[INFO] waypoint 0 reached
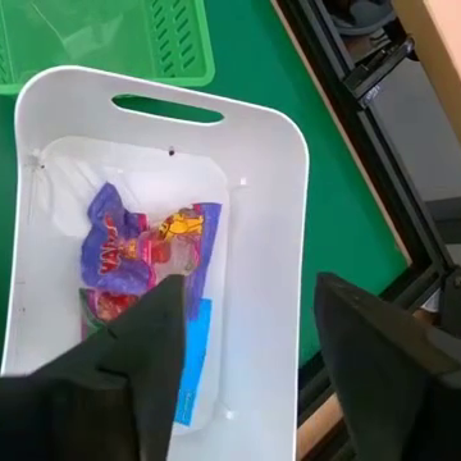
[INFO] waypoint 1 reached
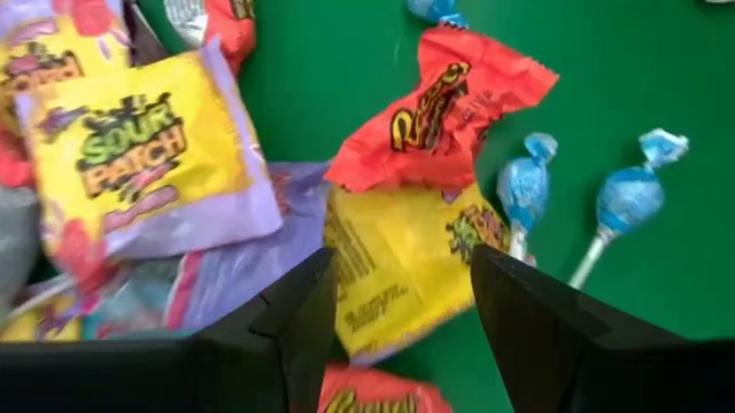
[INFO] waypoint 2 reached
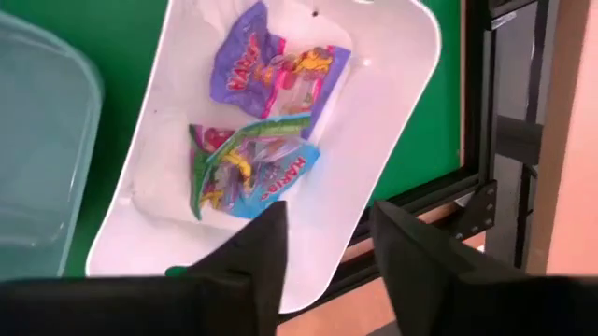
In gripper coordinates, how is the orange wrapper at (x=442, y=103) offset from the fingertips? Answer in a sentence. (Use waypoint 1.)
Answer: In the end effector's own frame, reaching the orange wrapper at (x=442, y=103) takes a move of 1.7 centimeters right, 4.3 centimeters up and 4.4 centimeters forward.
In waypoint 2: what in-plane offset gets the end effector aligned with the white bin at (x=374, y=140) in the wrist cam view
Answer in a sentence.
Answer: In the wrist camera view, aligning the jaws with the white bin at (x=374, y=140) takes a move of 3.7 centimeters right and 0.5 centimeters up.
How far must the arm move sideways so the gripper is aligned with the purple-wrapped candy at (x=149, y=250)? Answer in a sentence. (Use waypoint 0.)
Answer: With respect to the gripper tips, the lateral displacement of the purple-wrapped candy at (x=149, y=250) is 4.4 centimeters left.
